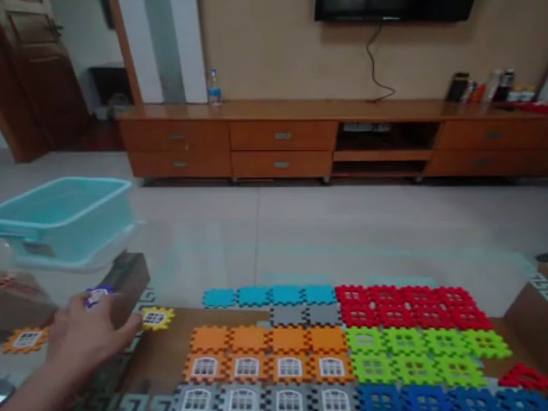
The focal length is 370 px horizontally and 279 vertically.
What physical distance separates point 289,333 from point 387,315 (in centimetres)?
15.7

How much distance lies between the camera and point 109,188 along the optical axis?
0.735 m

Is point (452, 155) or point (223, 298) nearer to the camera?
point (223, 298)

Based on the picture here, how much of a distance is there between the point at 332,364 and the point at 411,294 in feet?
0.739

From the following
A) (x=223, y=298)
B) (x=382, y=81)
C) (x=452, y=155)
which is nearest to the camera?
(x=223, y=298)

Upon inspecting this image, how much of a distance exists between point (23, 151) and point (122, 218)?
8.147ft

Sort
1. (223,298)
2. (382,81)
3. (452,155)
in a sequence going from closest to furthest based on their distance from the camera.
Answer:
(223,298)
(452,155)
(382,81)

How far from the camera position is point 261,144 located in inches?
74.17

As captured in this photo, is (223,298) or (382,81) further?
(382,81)

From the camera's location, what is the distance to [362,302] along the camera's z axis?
56.7 cm

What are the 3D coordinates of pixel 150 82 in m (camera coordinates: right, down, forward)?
(-0.637, -0.826, 1.994)

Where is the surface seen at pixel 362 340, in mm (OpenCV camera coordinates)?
(123, 246, 488)

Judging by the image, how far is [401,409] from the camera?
38.9 centimetres

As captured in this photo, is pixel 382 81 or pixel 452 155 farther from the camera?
pixel 382 81

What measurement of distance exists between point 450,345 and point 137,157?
5.878ft

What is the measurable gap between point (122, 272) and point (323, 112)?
1.547 meters

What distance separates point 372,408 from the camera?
38.9cm

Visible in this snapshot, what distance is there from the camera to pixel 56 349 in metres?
0.408

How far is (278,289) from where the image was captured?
0.593m

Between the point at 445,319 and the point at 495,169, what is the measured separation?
5.201ft

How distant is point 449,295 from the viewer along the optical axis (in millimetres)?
586

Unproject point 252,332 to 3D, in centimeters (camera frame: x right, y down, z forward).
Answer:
(-3.0, 23.8, 50.0)

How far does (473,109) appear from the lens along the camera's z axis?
2.293 metres
